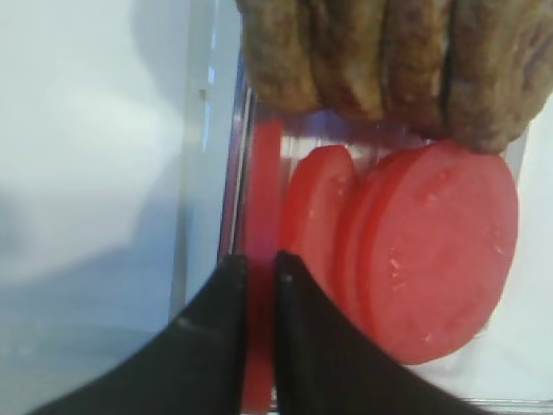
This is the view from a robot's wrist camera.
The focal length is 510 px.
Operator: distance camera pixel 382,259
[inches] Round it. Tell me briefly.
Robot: Pixel 382,259 appears at a camera distance of 7 inches.
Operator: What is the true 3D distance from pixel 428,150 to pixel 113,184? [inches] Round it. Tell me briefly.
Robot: Straight-line distance, pixel 428,150 to pixel 113,184: 4 inches.
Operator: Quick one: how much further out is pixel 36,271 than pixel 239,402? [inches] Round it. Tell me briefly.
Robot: The difference in camera distance, pixel 36,271 minus pixel 239,402, is 3 inches.
